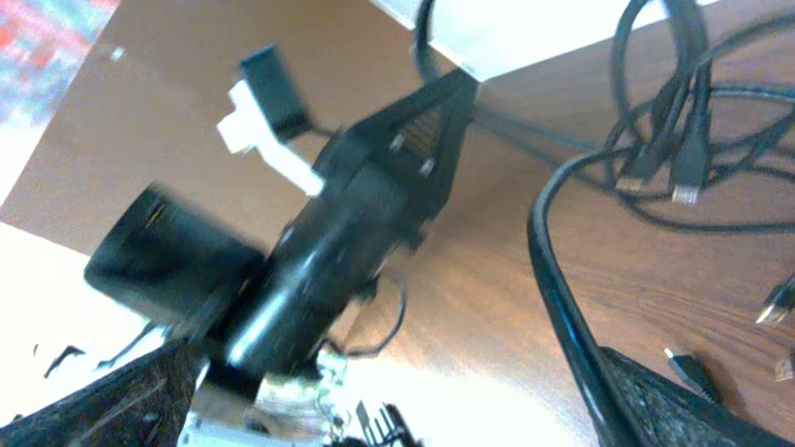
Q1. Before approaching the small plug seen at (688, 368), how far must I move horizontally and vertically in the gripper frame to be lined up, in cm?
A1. right by 25.6; down by 19.0

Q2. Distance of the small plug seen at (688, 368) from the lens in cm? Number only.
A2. 34.9

